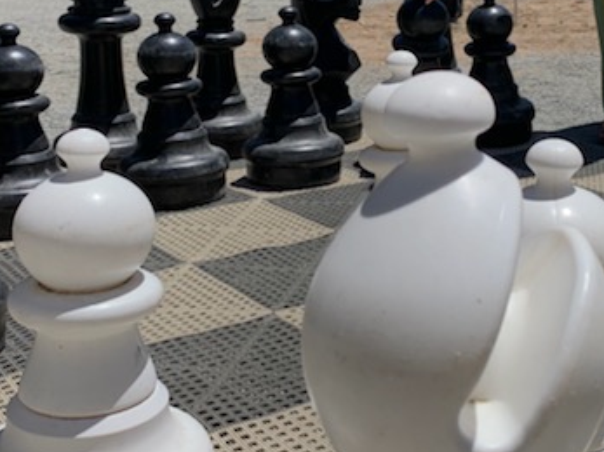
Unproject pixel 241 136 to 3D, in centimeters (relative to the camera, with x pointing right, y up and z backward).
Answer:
(-22, 32, -402)

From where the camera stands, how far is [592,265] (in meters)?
0.93

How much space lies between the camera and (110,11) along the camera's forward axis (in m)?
3.65

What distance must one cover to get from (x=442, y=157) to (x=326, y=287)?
0.14 meters

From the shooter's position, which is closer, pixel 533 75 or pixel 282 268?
pixel 282 268

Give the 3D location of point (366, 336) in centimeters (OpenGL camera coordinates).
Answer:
(5, -9, -88)

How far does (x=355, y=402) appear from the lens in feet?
2.95

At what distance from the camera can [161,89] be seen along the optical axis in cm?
346

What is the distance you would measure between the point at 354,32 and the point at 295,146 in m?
3.93

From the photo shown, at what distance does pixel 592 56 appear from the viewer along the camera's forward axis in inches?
248

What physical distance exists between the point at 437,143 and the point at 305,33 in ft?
9.34

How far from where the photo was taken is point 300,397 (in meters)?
2.25

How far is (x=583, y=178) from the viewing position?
364 centimetres

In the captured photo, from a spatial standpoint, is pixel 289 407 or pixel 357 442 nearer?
pixel 357 442

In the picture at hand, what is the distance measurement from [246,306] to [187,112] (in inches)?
40.1

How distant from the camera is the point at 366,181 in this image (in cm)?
373

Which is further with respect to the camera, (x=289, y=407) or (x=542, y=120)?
(x=542, y=120)

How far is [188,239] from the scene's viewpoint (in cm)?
325

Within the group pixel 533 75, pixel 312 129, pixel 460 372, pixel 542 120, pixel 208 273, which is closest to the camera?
pixel 460 372

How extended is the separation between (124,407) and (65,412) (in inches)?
3.3

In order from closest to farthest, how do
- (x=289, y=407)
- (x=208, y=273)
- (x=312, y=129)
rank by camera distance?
1. (x=289, y=407)
2. (x=208, y=273)
3. (x=312, y=129)

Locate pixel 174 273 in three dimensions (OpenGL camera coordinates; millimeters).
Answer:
(-324, -120, -2968)

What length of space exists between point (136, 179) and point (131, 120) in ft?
1.40
